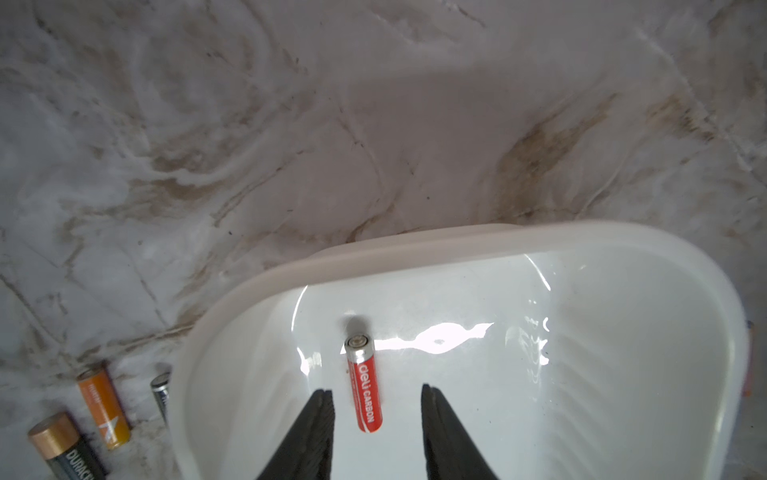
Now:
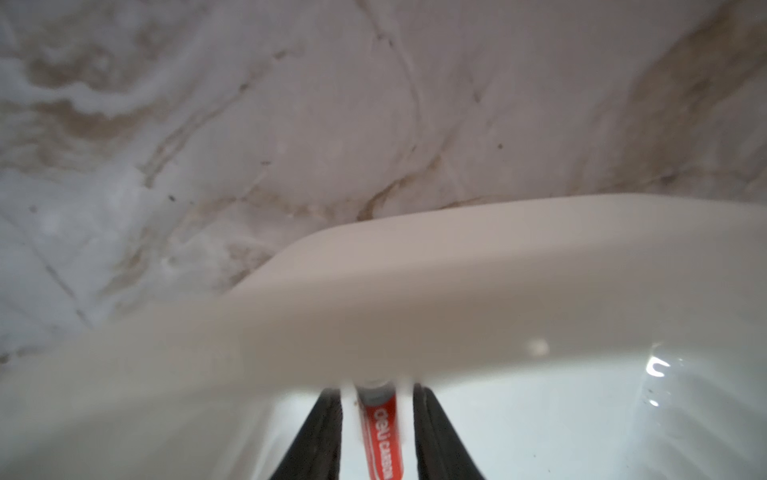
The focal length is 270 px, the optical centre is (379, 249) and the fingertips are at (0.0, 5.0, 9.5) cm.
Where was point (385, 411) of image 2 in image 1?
[366, 367]
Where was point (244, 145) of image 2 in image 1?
[277, 201]
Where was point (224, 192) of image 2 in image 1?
[263, 228]
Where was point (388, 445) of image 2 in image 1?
[369, 393]
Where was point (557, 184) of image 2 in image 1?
[464, 218]
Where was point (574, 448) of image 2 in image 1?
[506, 403]
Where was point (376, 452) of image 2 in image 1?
[362, 400]
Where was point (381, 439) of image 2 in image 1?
[365, 389]
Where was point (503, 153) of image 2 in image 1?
[430, 201]
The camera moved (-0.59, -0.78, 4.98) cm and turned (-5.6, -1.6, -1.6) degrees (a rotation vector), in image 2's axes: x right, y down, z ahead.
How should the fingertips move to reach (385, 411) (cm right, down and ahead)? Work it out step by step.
Match in image 1: (366, 367)
Lens distortion: small
Without the rotation = (366, 367) rotated by (5.6, 1.6, 1.6) degrees = (371, 336)
Shift in y = 336 - 411 = -75 px
Pixels from centre = 336 - 249 = 87 px
Depth = (focal length × move down - pixels from centre × move ahead) / shift = (270 × (-0.78) - 87 × 4.98) / (-75) = (-210.6 - 433.26) / (-75) = -643.86 / (-75) = 8.6 cm
Right of the camera ≈ 0.2 cm
Down from the camera ≈ 4.8 cm
Offset = (right, down, depth) - fingertips = (0.2, 4.8, 8.6) - (0.0, 5.0, 9.5) = (0.2, -0.2, -0.9) cm
Between the fingers? yes
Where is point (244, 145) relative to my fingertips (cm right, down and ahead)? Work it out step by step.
Match in image 1: (277, 201)
Lens distortion: small
Without the rotation = (277, 201) rotated by (5.6, 1.6, 1.6) degrees = (285, 171)
Shift in x = 285 - 244 = 41 px
Pixels from centre = 285 - 379 = -94 px
Depth = (focal length × move right - pixels from centre × move ahead) / shift = (270 × (-0.59) - (-94) × 4.98) / 41 = (-159.3 - (-468.12)) / 41 = 308.82 / 41 = 7.5 cm
Right of the camera ≈ -3.8 cm
Down from the camera ≈ -2.7 cm
Offset = (right, down, depth) - fingertips = (-3.8, -2.7, 7.5) - (0.0, 5.0, 9.5) = (-3.8, -7.7, -2.0) cm
Between the fingers? no
